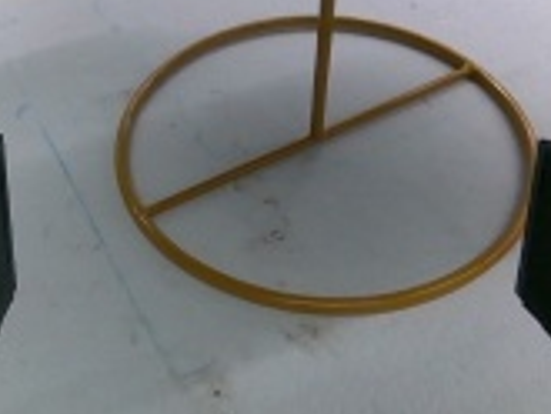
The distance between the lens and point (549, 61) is 32.0 centimeters.
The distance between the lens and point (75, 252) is 24.3 centimeters.
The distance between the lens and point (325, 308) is 22.9 centimeters.
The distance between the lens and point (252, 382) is 21.4 centimeters.
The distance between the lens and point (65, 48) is 32.1 centimeters.
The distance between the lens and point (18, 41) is 32.4 centimeters.
